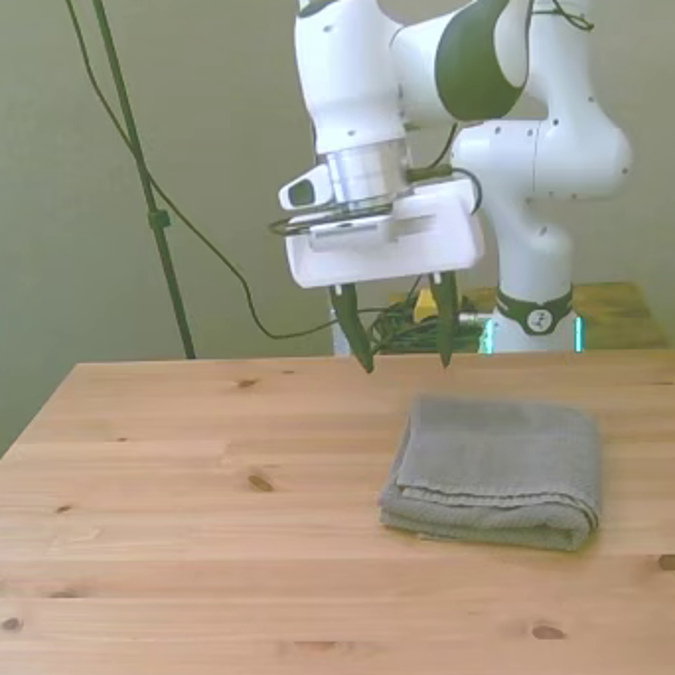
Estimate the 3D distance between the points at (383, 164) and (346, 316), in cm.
16.5
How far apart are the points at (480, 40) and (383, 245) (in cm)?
19.9
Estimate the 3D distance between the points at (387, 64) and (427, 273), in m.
0.189
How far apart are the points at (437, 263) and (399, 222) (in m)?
0.053
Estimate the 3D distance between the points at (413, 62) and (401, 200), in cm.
12.5
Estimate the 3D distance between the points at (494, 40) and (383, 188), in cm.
15.9
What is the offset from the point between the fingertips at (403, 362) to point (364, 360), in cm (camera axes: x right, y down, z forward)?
-4.2, -0.2, 0.6
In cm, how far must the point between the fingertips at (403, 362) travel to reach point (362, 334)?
5.2
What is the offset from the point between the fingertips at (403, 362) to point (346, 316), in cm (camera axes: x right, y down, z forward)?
-5.9, -4.6, -0.9
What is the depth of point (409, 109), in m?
0.748
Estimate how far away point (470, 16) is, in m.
0.685
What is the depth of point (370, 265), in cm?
76.7
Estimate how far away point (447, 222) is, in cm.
72.1
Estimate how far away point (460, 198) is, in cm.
72.0
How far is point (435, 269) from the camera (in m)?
0.746
